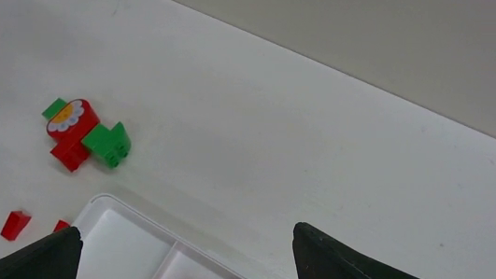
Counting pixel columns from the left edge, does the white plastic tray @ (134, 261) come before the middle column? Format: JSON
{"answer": "yes"}
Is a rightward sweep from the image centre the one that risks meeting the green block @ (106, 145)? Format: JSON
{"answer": "no"}
